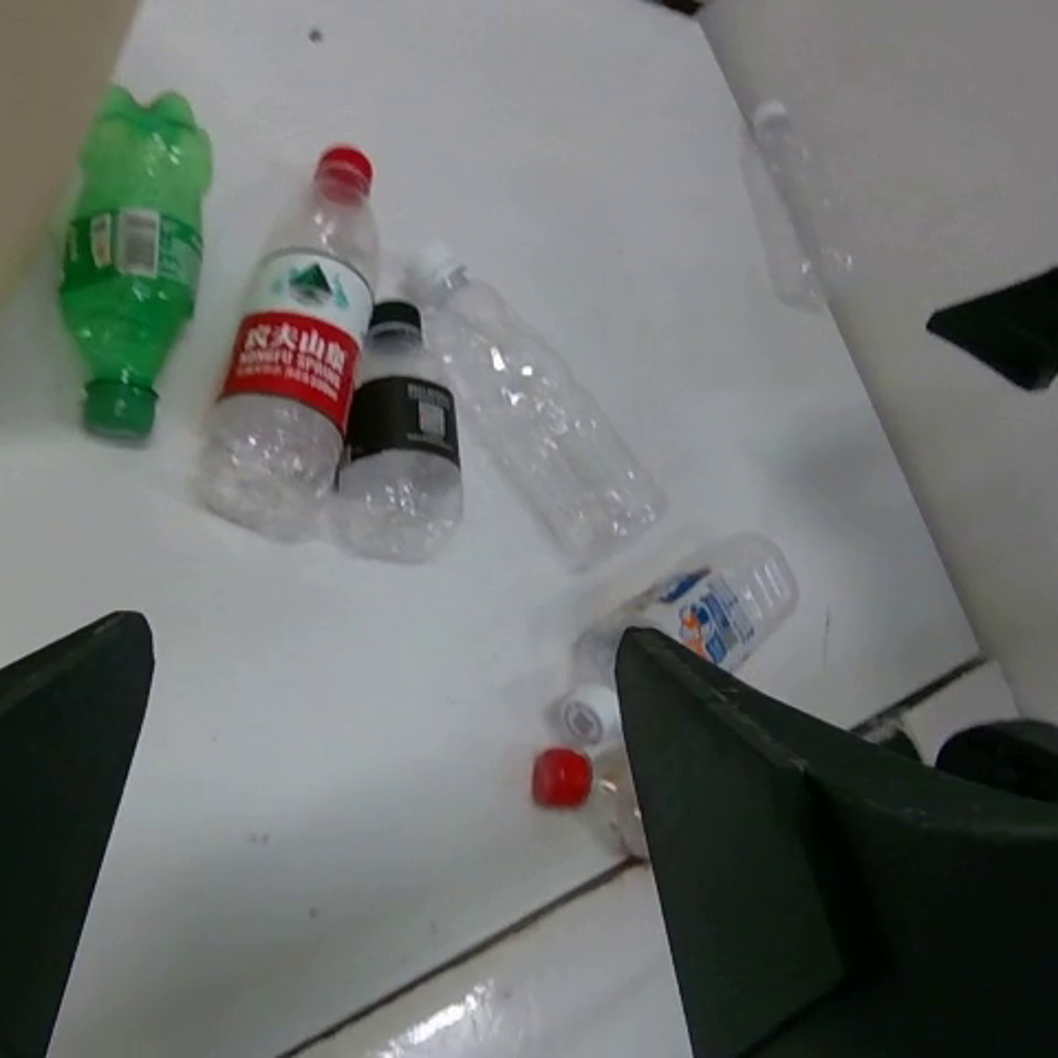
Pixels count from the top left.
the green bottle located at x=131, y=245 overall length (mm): 155
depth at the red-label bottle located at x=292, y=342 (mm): 395
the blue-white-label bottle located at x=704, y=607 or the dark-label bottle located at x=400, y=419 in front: dark-label bottle
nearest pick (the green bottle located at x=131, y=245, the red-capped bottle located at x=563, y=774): green bottle
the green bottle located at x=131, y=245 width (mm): 58
